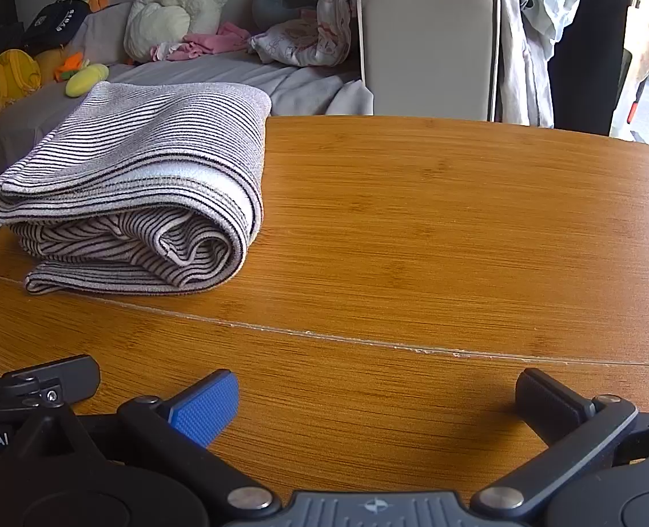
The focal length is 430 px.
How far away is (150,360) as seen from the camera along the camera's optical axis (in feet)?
0.59

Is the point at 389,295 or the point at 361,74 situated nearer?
the point at 389,295

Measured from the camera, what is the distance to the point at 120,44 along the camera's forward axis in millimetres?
1506

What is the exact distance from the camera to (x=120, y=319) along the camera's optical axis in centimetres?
20.5

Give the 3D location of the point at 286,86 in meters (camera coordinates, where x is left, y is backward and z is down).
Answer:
(0.083, -0.810, -0.358)

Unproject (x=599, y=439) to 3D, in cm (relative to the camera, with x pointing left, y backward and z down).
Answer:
(-5.2, -6.4, 3.4)

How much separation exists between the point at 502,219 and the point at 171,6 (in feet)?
4.90

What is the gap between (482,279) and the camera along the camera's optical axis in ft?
0.65

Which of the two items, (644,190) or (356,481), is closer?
(356,481)

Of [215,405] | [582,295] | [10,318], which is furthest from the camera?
[10,318]

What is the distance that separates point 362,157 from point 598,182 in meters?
0.18

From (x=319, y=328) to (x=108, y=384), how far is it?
102mm

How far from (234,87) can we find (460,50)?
0.52 metres

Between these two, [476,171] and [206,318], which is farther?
[476,171]

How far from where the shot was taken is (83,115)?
0.25m

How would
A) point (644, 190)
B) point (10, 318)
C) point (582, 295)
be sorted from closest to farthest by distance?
point (582, 295), point (10, 318), point (644, 190)

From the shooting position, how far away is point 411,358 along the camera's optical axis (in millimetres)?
167

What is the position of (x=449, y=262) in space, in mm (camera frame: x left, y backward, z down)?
(-64, -211, -1)

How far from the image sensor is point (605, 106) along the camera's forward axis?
1.00 metres

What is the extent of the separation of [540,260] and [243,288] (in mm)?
155

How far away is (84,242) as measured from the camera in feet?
0.69

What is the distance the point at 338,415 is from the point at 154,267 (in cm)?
12.2

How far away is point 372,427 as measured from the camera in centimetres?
14.5
